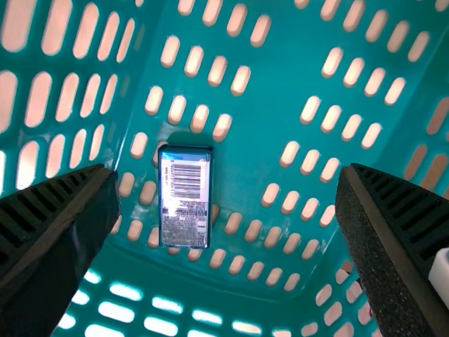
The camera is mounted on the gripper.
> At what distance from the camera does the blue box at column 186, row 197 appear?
21.9 cm
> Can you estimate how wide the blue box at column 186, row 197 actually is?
3.7 cm
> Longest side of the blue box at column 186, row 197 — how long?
7.7 cm
